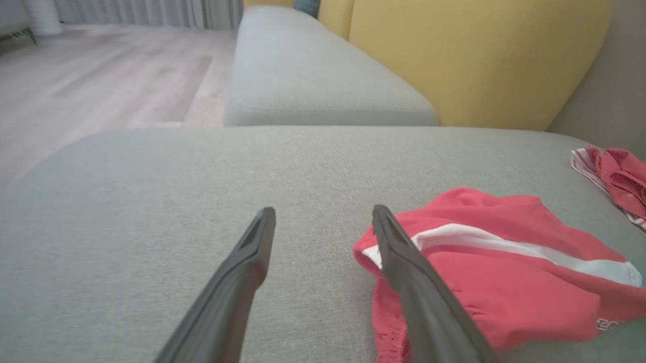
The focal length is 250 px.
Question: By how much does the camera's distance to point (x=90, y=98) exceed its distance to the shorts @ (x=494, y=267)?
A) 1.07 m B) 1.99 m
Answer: A

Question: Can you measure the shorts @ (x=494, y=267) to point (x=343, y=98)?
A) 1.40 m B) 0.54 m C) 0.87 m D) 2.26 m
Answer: B

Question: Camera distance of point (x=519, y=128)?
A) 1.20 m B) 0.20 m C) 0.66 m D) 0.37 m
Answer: C

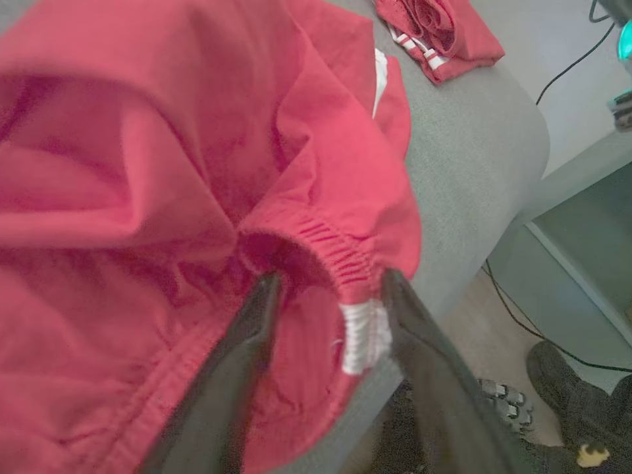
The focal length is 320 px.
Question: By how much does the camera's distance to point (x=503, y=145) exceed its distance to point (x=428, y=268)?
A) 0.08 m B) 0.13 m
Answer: B

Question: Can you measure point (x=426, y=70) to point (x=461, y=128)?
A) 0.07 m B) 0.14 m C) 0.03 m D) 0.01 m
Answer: A

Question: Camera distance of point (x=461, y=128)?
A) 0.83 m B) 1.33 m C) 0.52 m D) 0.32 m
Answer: D

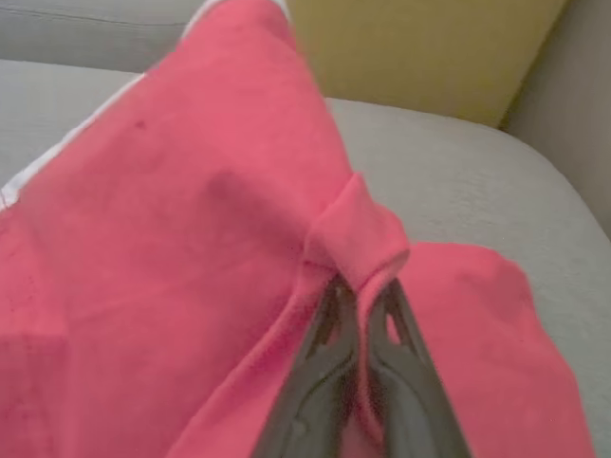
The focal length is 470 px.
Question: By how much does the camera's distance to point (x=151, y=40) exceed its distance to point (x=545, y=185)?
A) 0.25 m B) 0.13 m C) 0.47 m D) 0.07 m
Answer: B

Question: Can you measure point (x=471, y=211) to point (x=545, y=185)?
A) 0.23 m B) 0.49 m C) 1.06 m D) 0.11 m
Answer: D

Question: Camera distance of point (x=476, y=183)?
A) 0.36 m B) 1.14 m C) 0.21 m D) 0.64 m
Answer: A

